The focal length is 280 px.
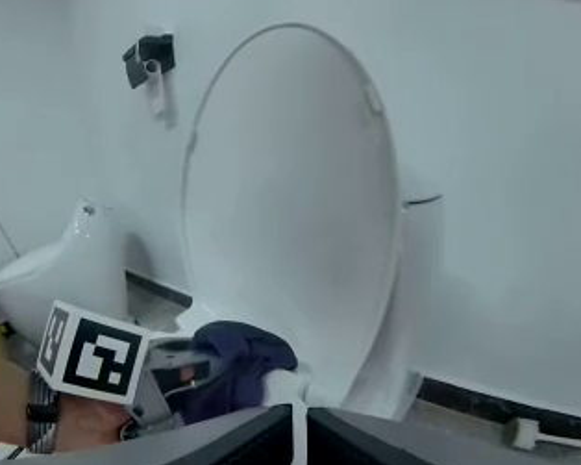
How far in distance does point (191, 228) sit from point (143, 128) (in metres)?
0.84

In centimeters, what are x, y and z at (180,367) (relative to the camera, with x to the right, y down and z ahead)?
(-10.2, 12.1, 22.8)

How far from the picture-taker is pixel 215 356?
0.26 metres

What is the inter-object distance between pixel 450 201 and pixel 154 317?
1.32m

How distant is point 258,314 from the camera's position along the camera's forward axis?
38.0 centimetres

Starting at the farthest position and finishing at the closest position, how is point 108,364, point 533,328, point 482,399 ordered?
point 482,399
point 533,328
point 108,364

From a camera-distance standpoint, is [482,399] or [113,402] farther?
[482,399]

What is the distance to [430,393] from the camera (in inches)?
24.18

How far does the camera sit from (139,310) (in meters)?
1.32

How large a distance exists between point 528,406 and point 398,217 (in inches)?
25.85

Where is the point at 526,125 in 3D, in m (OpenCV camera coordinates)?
(0.385, -0.191, 0.372)

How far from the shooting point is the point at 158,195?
111.8 cm

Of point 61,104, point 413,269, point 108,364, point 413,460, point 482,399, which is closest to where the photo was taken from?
point 413,460

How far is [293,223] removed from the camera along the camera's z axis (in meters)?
0.33

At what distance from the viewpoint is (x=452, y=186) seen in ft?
1.57

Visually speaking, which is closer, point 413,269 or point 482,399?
point 413,269

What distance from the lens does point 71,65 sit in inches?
53.53

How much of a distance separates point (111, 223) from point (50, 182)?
2.128 ft

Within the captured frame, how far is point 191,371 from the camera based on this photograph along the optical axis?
0.24 m

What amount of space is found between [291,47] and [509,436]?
88.4 cm

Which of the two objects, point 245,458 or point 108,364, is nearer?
point 245,458

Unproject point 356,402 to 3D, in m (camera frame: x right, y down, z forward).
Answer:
(0.070, 0.181, 0.261)

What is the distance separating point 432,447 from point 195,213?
17.12 inches
